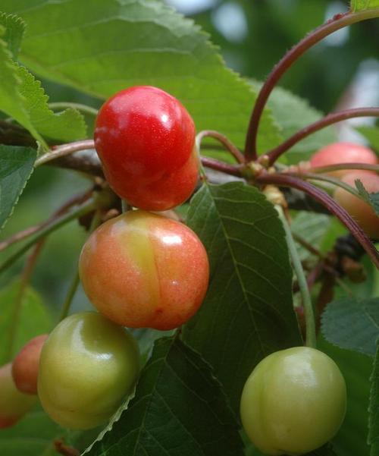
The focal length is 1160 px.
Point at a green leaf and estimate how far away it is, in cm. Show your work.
Position in the image: (242, 284)
Opposite edges: (237, 182), (237, 407)
Apparent size = 407 − 182 = 225 px
True size ≈ 4.2 cm
Depth = focal length × true size ÷ apparent size = 1160 × 4.2 ÷ 225 = 21.7 cm
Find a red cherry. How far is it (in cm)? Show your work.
Position in the image: (148, 148)
Opposite edges: (126, 89), (167, 207)
Apparent size = √((167 − 126)² + (207 − 89)²) = 125 px
True size ≈ 2.1 cm
Depth = focal length × true size ÷ apparent size = 1160 × 2.1 ÷ 125 = 19.5 cm
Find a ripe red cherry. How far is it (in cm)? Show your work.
Position in the image: (144, 270)
Opposite edges: (82, 253), (206, 288)
Apparent size = √((206 − 82)² + (288 − 253)²) = 129 px
True size ≈ 2.1 cm
Depth = focal length × true size ÷ apparent size = 1160 × 2.1 ÷ 129 = 18.9 cm
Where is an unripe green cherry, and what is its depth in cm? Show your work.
Position in the image: (86, 369)
Opposite edges: (67, 427), (104, 318)
Apparent size = √((104 − 67)² + (427 − 318)²) = 115 px
True size ≈ 1.9 cm
Depth = focal length × true size ÷ apparent size = 1160 × 1.9 ÷ 115 = 19.2 cm
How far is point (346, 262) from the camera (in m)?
0.263
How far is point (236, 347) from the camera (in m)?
0.214
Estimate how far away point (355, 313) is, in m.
0.212
